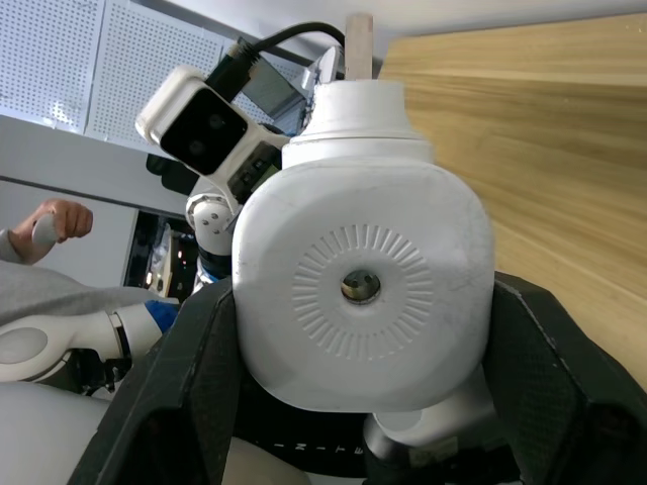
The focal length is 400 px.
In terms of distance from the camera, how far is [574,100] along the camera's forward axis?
320mm

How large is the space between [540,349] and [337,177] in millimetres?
48

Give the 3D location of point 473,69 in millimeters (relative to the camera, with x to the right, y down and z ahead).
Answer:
(168, -196, 434)

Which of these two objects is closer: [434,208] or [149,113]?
[434,208]

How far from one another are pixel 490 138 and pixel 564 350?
373 millimetres

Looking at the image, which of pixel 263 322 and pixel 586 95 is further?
pixel 586 95

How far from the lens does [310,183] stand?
0.079 metres

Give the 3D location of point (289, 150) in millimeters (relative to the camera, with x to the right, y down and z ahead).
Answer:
(-8, -22, 92)

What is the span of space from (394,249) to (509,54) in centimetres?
40.7

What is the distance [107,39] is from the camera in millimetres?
1234

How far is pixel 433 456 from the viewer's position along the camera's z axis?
40.7 cm

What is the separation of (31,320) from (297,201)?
374mm

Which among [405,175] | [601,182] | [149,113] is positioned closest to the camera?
[405,175]

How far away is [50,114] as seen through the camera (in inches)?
51.27

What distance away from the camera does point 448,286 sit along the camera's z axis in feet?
0.266

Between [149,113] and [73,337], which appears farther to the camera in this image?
[73,337]

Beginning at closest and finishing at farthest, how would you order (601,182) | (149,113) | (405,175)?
(405,175) → (149,113) → (601,182)

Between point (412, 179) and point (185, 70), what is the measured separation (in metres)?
0.186

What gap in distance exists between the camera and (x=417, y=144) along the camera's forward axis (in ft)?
0.273

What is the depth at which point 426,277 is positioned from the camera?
81 millimetres

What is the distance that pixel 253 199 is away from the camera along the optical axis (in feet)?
0.271

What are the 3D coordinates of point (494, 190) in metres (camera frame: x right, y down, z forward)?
(0.165, -0.052, 0.374)
